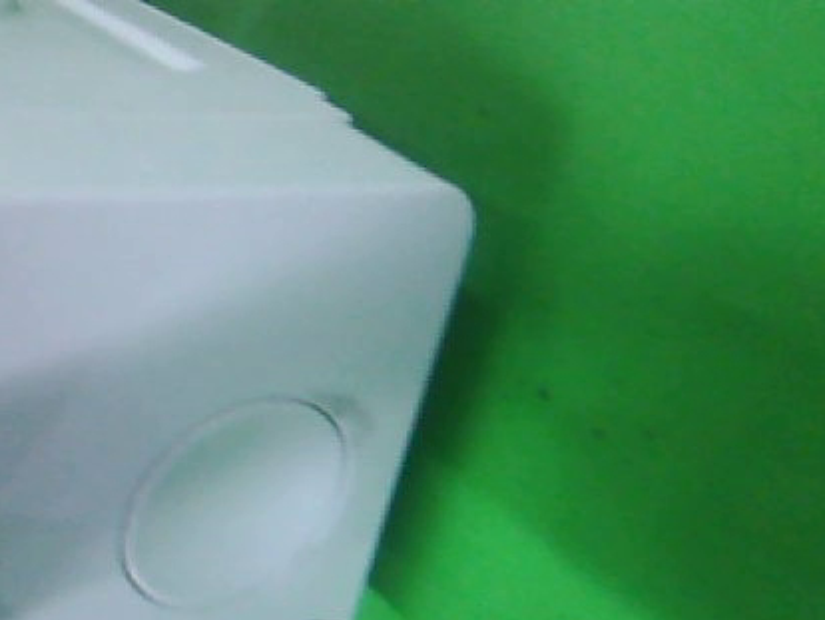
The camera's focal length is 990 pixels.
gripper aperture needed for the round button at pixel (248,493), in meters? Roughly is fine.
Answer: My estimate is 0.03 m.
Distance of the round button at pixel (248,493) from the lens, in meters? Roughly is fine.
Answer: About 0.13 m from the camera.
